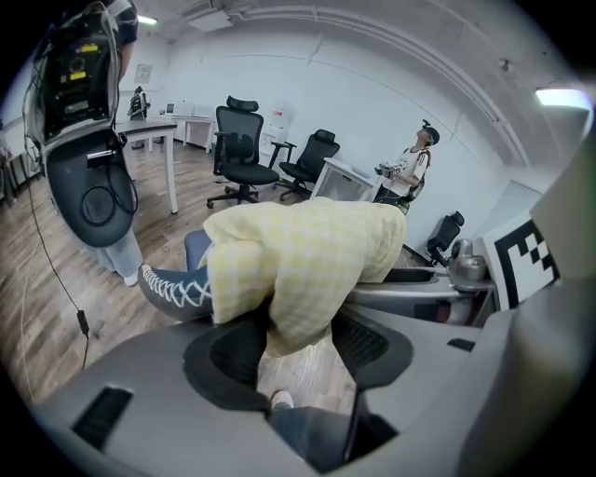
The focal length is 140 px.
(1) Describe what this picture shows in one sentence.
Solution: A robot gripper's fisheye camera shows a pale yellow checked cloth near the gripper, in a white-walled room with black office chairs, white tables and a few people in the background.
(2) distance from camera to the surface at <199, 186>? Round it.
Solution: 143 cm.
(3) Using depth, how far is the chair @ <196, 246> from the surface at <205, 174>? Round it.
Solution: 180 cm.
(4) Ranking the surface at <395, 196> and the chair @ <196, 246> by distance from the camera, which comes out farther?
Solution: The surface at <395, 196>.
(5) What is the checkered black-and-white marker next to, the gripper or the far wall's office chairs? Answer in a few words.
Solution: Next to the gripper
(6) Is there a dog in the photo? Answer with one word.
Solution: No
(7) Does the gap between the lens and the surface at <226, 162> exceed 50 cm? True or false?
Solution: True.
